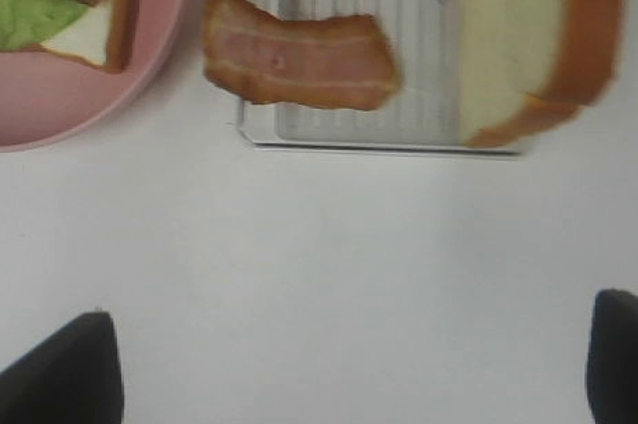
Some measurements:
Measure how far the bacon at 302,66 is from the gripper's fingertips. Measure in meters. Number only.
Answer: 0.24
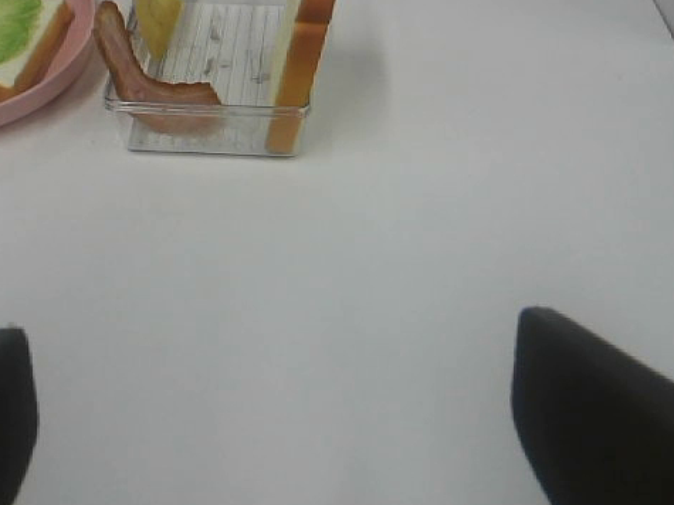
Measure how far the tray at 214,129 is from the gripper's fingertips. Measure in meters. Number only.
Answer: 0.34
